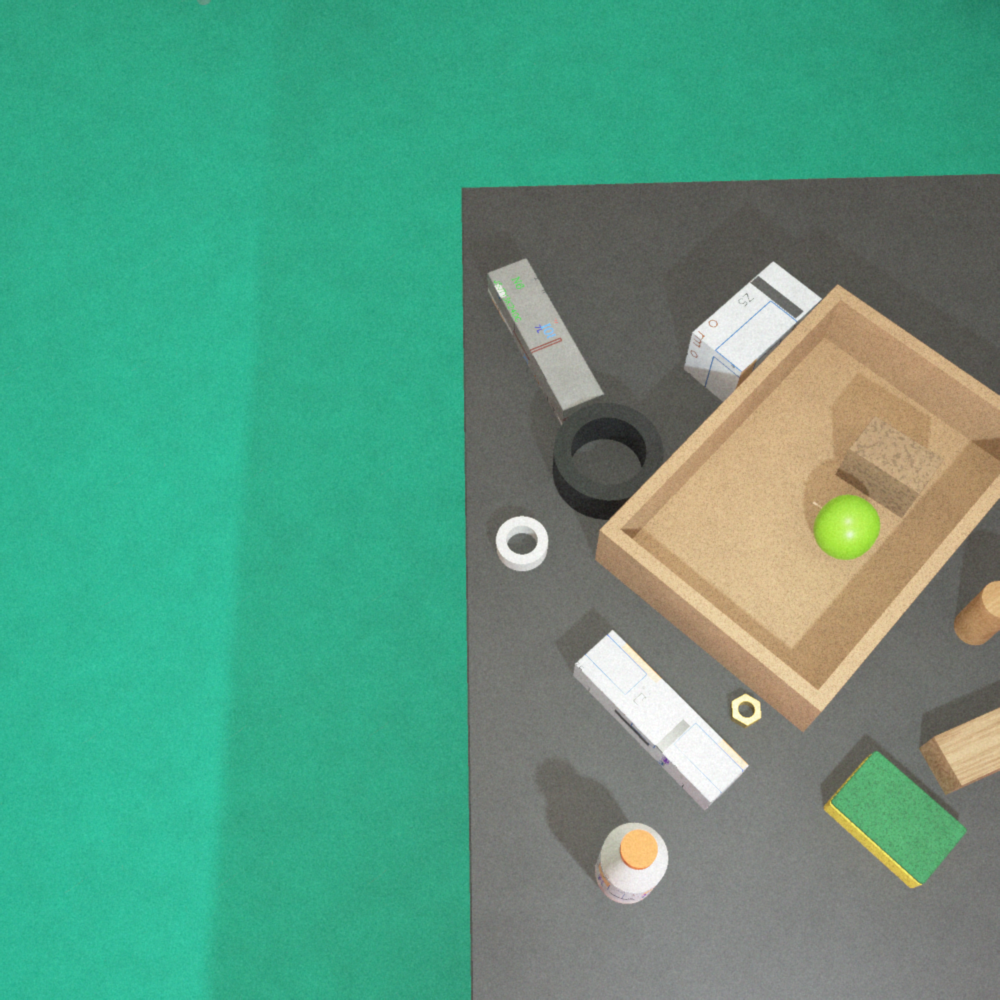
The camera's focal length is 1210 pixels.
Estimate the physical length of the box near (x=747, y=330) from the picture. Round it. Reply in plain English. I'd put the box near (x=747, y=330) at 15 centimetres.
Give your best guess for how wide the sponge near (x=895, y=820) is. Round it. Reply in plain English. The sponge near (x=895, y=820): about 7 centimetres.
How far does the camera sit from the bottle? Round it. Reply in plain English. The camera is 96 centimetres from the bottle.
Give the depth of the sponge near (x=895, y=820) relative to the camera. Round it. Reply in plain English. Its depth is about 107 centimetres.
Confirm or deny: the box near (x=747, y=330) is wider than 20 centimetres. Nope.
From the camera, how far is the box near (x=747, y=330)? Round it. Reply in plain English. The depth is 124 centimetres.
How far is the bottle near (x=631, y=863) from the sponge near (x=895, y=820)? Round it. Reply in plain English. That's roughly 27 centimetres.
